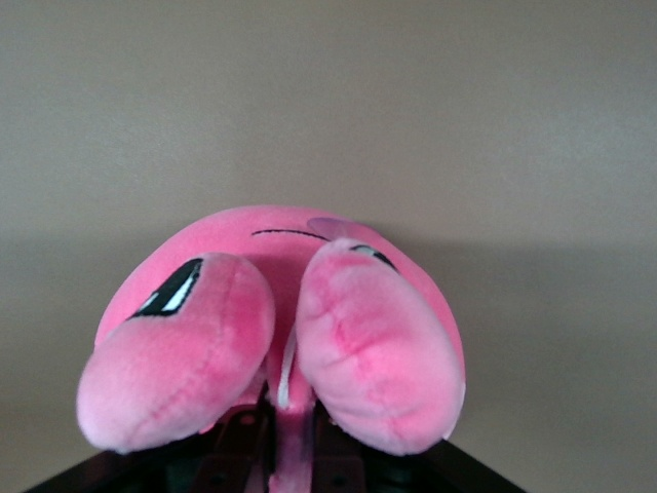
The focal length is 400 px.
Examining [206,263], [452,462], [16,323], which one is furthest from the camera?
[16,323]

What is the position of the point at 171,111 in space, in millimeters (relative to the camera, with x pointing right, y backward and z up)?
(-101, -250, 86)

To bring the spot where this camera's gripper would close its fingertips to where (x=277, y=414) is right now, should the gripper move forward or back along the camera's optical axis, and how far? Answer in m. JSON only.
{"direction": "back", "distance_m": 0.036}

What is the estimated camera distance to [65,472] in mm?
95

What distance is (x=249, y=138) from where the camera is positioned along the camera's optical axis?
0.822 feet

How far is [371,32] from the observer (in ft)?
0.792

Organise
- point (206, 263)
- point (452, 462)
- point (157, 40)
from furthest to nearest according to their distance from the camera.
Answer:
point (157, 40) > point (206, 263) > point (452, 462)

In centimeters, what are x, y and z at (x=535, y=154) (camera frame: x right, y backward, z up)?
(12.8, -24.6, 5.8)

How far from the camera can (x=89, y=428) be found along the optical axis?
0.300ft

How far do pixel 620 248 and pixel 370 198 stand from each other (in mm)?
163

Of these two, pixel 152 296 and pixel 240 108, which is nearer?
pixel 152 296

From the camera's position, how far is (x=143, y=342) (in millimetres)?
99

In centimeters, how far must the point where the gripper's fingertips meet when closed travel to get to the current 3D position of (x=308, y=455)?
4.0

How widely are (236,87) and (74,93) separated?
0.105 m

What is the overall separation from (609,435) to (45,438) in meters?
0.389

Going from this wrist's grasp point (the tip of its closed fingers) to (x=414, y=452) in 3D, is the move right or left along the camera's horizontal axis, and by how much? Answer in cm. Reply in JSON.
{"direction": "right", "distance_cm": 3.2}

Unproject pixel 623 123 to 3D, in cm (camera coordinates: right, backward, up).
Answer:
(18.1, -24.3, 7.7)

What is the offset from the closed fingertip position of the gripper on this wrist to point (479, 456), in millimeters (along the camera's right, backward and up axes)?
(113, -106, -83)

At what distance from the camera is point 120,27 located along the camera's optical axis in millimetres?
245

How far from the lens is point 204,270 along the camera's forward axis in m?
0.120

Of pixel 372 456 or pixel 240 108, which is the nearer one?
pixel 372 456

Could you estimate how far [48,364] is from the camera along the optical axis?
272mm

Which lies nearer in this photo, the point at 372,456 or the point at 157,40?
the point at 372,456

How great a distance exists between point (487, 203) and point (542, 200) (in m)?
0.035

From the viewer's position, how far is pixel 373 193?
25.2 cm

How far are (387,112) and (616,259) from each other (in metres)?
0.174

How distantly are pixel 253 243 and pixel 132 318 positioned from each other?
61 mm
